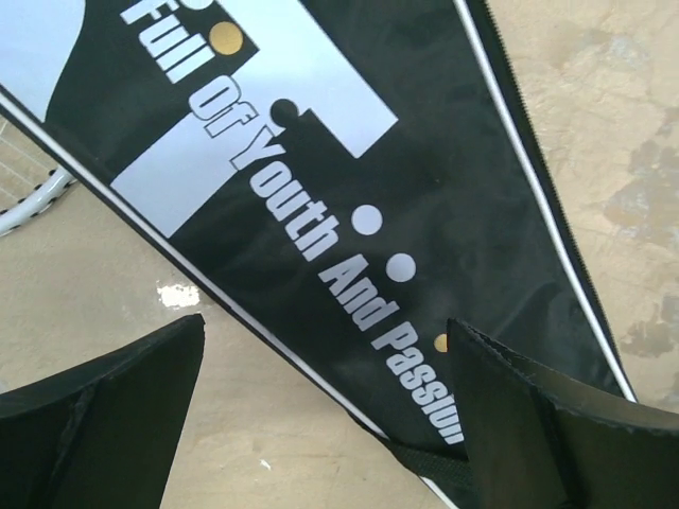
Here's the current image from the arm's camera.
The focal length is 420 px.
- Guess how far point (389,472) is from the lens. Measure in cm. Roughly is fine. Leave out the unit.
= 24
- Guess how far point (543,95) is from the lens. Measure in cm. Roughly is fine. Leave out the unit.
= 20
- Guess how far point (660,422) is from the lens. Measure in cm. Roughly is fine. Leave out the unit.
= 6
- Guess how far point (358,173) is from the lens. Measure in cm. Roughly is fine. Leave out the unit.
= 17
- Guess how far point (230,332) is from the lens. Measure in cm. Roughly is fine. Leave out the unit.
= 21
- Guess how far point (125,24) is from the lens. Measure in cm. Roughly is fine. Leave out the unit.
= 15
